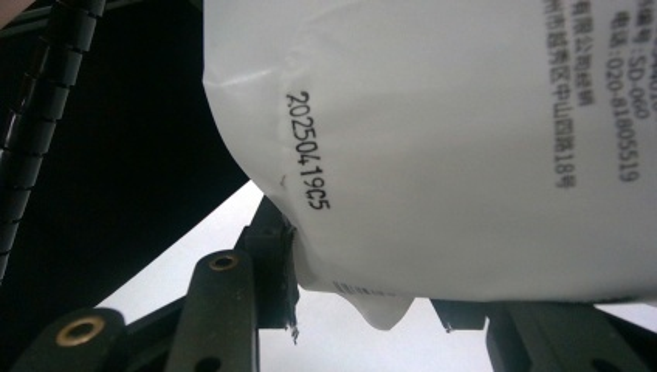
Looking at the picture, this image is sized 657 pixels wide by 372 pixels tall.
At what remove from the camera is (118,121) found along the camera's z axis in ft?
2.366

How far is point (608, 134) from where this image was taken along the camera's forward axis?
50 millimetres

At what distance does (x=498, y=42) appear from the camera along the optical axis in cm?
5.1

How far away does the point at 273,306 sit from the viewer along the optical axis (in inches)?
3.08

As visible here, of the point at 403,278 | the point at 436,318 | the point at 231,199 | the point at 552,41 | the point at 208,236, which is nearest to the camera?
the point at 552,41

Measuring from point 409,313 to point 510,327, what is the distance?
0.171 meters

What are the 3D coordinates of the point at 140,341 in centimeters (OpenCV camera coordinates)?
(-3.5, 2.9, 6.2)

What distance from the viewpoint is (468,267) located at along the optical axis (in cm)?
6.4

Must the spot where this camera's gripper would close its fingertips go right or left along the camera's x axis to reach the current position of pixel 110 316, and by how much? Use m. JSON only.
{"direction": "left", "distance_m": 0.047}

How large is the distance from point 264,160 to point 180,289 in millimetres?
307

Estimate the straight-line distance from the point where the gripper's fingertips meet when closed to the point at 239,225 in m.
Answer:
0.306

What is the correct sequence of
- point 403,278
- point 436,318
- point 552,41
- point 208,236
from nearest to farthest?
point 552,41 < point 403,278 < point 436,318 < point 208,236

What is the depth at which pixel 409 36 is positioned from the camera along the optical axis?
0.179 feet

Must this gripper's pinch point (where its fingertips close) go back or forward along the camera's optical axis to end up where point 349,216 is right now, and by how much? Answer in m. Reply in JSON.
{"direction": "back", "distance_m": 0.046}

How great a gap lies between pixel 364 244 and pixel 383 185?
0.014m

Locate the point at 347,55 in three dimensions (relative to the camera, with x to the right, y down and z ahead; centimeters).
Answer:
(0.3, -2.2, 5.7)

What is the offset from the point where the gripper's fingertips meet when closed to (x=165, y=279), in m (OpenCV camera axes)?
(-0.179, 0.092, 0.237)

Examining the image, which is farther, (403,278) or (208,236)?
(208,236)

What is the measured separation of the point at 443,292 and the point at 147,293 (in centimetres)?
35.0

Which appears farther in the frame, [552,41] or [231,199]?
[231,199]

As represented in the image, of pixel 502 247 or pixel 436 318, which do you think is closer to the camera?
pixel 502 247

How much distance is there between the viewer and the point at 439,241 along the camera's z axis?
0.209ft

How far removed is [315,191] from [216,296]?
27 mm

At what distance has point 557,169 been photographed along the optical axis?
0.175ft

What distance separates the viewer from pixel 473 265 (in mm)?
64

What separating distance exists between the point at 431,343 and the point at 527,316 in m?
0.158

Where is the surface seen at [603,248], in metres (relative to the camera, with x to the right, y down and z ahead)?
(0.046, 0.011, 0.056)
